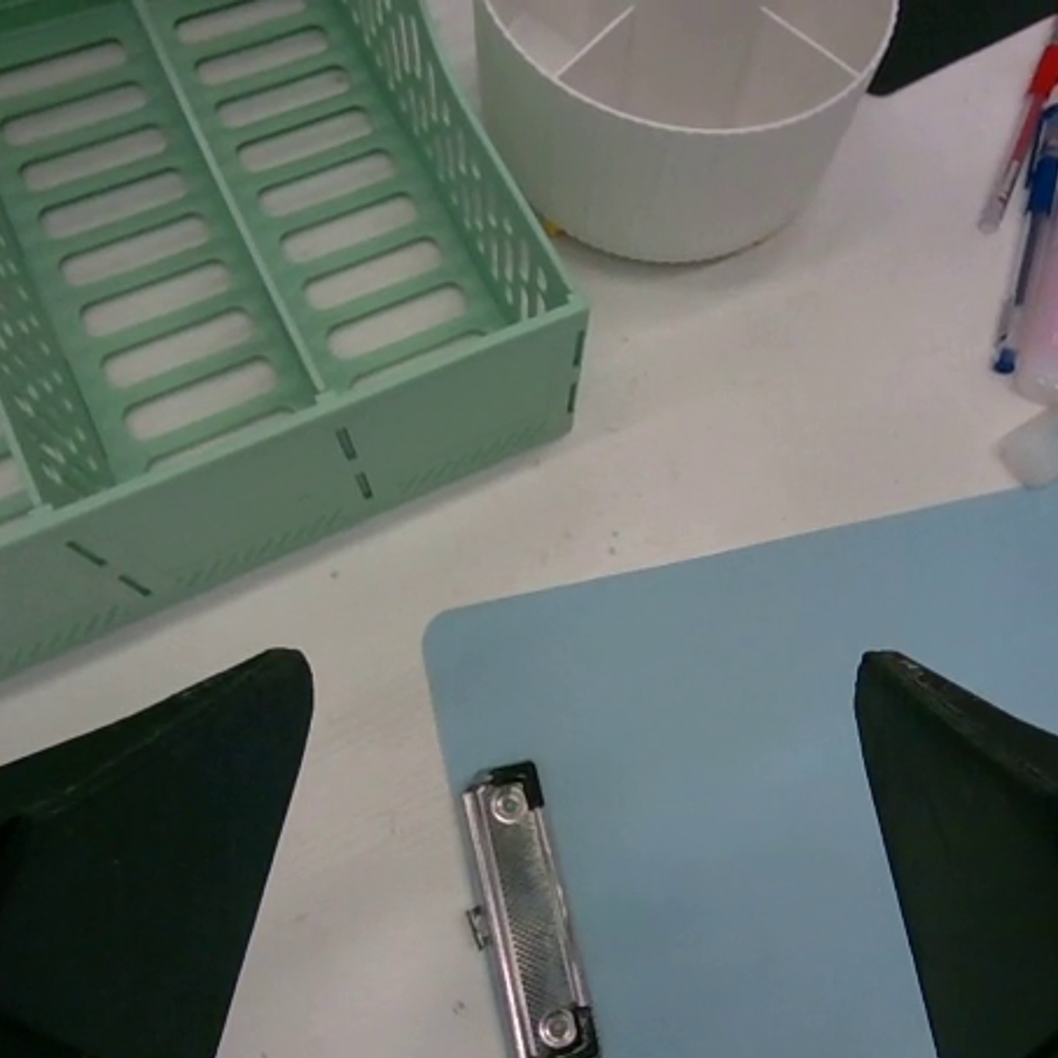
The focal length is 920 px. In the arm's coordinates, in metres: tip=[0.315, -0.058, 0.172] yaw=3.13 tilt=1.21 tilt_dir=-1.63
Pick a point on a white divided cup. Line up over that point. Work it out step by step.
White divided cup: at (669, 129)
Spot straight below the gripper: (545, 782)
Gap right in the image ≈ 0.034 m
Gap up in the image ≈ 0.196 m
Image right, in the arm's axes = (cos(yaw), sin(yaw)) = (cos(3.13), sin(3.13)) = (-1.000, 0.012)
Image up, in the arm's axes = (-sin(yaw), cos(yaw)) = (-0.012, -1.000)
Move = gap right × image right + gap up × image up = 0.034 × (-1.000, 0.012) + 0.196 × (-0.012, -1.000) = (-0.036, -0.196) m
New position = tip + move = (0.315, -0.058) + (-0.036, -0.196) = (0.279, -0.254) m
Distance to move = √((-0.036)² + (-0.196)²) = 0.199 m
Already lined up (within 0.02 m)? 0.199 ≥ 0.02, so no
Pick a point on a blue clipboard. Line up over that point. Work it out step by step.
Blue clipboard: at (673, 699)
Spot straight below the gripper: (545, 782)
Gap right in the image ≈ 0.046 m
Gap up in the image ≈ 0.030 m
Image right, in the arm's axes = (cos(yaw), sin(yaw)) = (cos(3.13), sin(3.13)) = (-1.000, 0.012)
Image up, in the arm's axes = (-sin(yaw), cos(yaw)) = (-0.012, -1.000)
Move = gap right × image right + gap up × image up = 0.046 × (-1.000, 0.012) + 0.030 × (-0.012, -1.000) = (-0.046, -0.029) m
New position = tip + move = (0.315, -0.058) + (-0.046, -0.029) = (0.269, -0.087) m
Distance to move = √((-0.046)² + (-0.029)²) = 0.054 m
Already lined up (within 0.02 m)? 0.054 ≥ 0.02, so no
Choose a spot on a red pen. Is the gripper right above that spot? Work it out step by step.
Red pen: at (1054, 64)
Spot straight below the gripper: (545, 782)
Gap right in the image ≈ 0.235 m
Gap up in the image ≈ 0.332 m
Image right, in the arm's axes = (cos(yaw), sin(yaw)) = (cos(3.13), sin(3.13)) = (-1.000, 0.012)
Image up, in the arm's axes = (-sin(yaw), cos(yaw)) = (-0.012, -1.000)
Move = gap right × image right + gap up × image up = 0.235 × (-1.000, 0.012) + 0.332 × (-0.012, -1.000) = (-0.239, -0.329) m
New position = tip + move = (0.315, -0.058) + (-0.239, -0.329) = (0.076, -0.387) m
Distance to move = √((-0.239)² + (-0.329)²) = 0.407 m
Lined up (within 0.02 m)? 0.407 ≥ 0.02, so no
